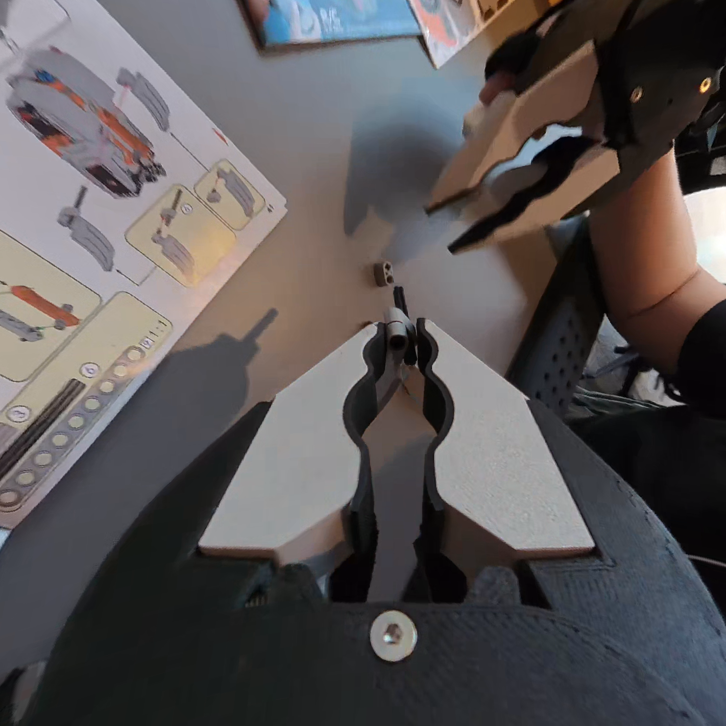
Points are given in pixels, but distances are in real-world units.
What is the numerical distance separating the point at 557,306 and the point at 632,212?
103 mm

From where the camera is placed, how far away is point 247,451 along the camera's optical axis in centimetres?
8.5

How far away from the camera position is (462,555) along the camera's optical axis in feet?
0.230

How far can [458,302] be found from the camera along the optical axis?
306mm

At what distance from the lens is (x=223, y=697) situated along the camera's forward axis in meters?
0.047

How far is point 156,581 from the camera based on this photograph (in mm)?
64

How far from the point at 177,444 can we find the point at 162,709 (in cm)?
16.4

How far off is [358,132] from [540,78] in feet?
0.357

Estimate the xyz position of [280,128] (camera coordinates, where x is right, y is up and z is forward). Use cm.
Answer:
(-4.1, 12.5, 21.4)

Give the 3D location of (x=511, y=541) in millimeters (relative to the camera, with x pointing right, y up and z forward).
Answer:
(25, -29, 62)

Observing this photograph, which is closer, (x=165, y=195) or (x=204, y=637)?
(x=204, y=637)

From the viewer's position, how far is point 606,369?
1.889 metres

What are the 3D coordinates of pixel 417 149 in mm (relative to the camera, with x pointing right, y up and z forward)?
(40, 148, 269)

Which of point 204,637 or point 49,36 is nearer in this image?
point 204,637

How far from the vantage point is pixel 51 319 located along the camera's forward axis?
0.542 ft

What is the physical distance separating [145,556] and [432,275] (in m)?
0.255

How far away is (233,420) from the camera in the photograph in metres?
0.213

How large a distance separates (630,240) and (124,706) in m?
0.438

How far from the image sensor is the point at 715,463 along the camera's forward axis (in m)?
0.293
